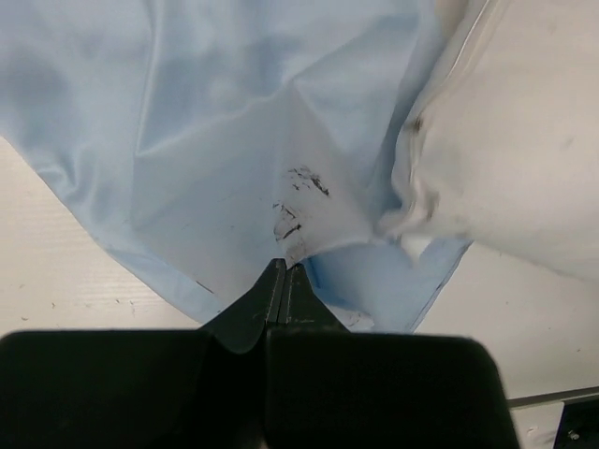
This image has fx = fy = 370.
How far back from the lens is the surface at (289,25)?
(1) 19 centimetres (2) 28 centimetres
2
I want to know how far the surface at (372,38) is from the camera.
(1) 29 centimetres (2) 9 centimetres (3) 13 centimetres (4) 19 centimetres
1
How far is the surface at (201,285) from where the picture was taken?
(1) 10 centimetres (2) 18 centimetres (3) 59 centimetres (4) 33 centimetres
4
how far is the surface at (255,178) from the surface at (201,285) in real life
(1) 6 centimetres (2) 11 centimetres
2
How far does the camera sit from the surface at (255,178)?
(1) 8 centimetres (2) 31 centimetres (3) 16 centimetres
2
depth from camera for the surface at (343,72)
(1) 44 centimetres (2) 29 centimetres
2
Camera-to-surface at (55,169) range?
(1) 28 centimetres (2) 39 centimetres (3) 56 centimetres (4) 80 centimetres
1
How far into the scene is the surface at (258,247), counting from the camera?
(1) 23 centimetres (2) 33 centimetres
2
